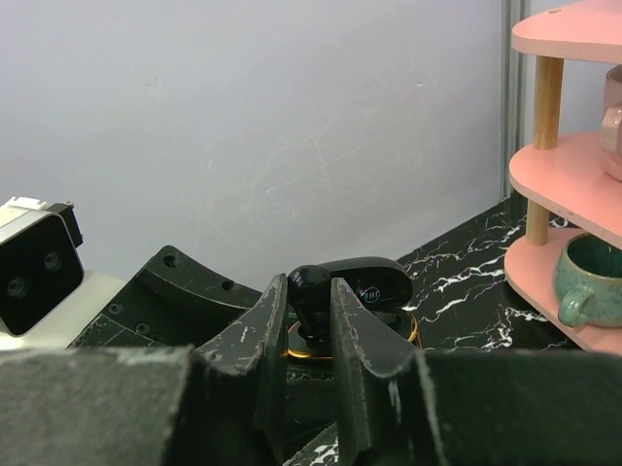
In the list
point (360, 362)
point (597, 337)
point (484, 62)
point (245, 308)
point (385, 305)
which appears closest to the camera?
point (360, 362)

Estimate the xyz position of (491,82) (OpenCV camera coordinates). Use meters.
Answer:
(0.318, -0.279, 0.679)

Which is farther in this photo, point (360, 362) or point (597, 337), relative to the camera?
point (597, 337)

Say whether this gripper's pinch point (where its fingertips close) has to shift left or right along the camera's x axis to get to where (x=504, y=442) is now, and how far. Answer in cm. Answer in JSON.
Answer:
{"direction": "right", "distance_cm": 1.6}

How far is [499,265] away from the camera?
2.059ft

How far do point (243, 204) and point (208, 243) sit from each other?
3.20 inches

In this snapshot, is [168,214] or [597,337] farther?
[168,214]

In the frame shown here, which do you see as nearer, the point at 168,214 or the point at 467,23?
the point at 168,214

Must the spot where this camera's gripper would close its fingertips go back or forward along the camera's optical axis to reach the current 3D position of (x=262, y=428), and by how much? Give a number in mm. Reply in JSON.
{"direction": "back", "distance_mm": 72}

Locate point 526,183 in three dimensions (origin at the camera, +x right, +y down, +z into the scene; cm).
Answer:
(25.9, -6.6, 46.3)

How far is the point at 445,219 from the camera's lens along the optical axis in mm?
775

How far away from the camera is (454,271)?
0.64m

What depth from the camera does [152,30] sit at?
44.6 centimetres

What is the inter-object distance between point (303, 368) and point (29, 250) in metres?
0.12

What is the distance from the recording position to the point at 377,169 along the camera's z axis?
660mm

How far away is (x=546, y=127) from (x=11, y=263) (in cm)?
56.7

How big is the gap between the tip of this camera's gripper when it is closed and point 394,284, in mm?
35

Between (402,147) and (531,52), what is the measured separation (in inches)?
11.53

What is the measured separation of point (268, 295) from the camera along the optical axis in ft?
0.40

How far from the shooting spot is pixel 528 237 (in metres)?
0.60

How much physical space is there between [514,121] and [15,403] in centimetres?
82.9

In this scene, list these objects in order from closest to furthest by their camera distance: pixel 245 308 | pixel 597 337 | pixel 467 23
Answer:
1. pixel 245 308
2. pixel 597 337
3. pixel 467 23

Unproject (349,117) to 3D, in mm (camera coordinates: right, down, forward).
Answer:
(54, -187, 597)

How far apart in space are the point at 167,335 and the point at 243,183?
41.5 centimetres

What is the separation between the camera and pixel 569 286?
44.8cm

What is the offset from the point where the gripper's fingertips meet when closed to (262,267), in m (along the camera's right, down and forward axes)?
(-0.086, 0.032, 0.498)

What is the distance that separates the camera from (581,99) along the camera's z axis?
0.64 metres
